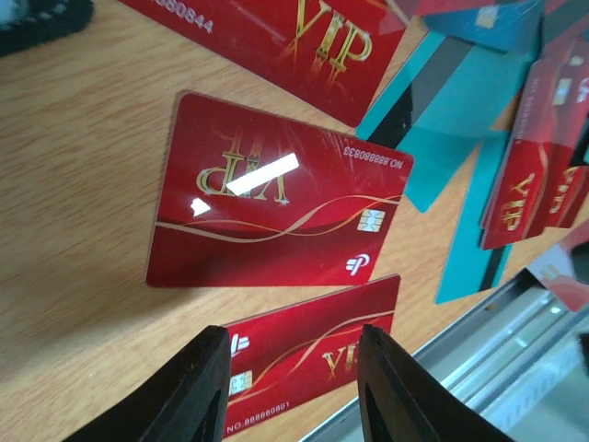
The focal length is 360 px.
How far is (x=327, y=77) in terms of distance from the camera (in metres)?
0.102

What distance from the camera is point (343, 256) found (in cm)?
13.3

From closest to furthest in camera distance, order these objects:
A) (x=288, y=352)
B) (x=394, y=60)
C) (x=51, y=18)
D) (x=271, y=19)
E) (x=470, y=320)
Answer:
1. (x=51, y=18)
2. (x=271, y=19)
3. (x=394, y=60)
4. (x=288, y=352)
5. (x=470, y=320)

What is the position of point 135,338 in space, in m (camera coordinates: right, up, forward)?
(-0.045, -0.035, 0.104)

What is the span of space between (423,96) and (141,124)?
0.091 meters

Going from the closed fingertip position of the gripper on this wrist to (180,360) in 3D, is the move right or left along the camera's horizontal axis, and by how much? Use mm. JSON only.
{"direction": "left", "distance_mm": 23}

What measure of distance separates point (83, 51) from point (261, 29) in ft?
0.133

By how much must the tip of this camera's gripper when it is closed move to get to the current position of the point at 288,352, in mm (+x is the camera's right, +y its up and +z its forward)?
(-2, -18, 43)

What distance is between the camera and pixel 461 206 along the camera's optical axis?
15.8 cm

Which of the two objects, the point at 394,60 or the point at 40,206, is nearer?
the point at 40,206

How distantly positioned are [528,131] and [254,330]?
0.144 metres

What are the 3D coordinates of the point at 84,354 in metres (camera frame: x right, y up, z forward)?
(-0.057, -0.037, 0.098)

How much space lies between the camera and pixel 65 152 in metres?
0.079

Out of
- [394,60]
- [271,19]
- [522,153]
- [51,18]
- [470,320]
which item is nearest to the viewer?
[51,18]

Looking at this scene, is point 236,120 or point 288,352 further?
point 288,352

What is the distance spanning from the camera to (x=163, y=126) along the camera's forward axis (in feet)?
0.285

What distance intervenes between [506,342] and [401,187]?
17.1cm

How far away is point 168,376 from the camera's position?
0.217ft

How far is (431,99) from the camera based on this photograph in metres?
0.125

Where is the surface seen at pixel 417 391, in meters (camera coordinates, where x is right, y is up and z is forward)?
(0.021, -0.030, 0.061)

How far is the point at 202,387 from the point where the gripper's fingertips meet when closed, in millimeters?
28

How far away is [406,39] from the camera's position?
110 millimetres

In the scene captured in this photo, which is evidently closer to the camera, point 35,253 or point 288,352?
point 35,253

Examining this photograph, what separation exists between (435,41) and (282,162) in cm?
6.5

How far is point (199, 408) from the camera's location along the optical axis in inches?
2.97

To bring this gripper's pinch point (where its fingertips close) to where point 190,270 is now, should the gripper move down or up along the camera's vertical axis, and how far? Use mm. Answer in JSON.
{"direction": "up", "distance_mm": 19}

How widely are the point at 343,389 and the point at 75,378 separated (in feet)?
0.370
